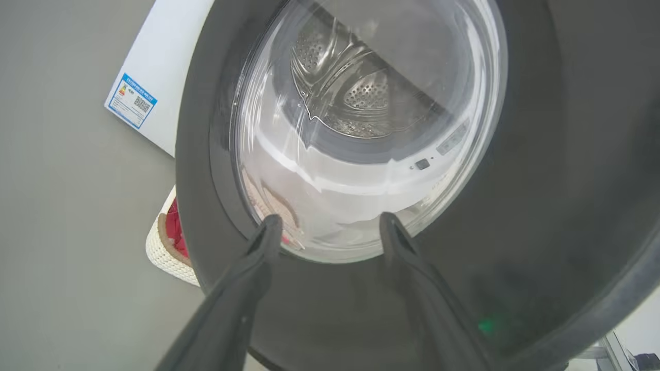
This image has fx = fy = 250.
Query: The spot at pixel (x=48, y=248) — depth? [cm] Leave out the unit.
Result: 40.1
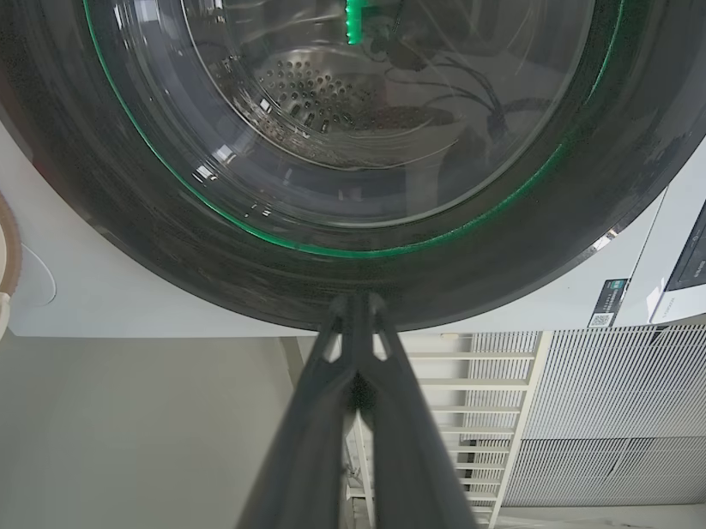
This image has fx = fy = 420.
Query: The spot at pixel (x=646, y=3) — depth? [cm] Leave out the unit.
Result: 23.6
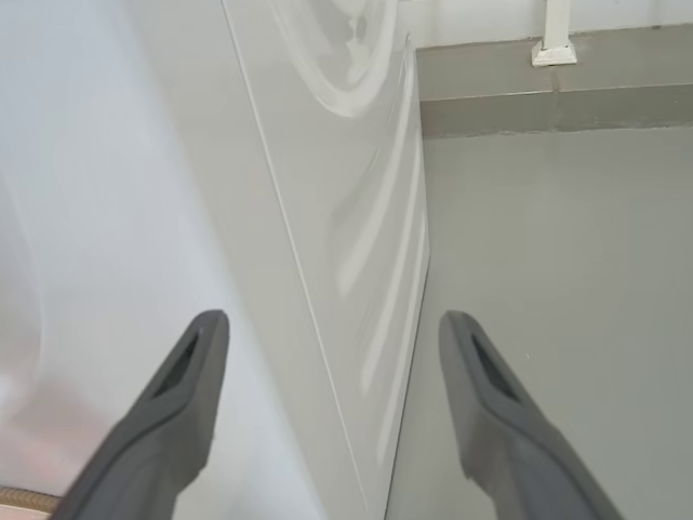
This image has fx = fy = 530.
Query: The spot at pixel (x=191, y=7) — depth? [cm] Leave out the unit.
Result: 15.4
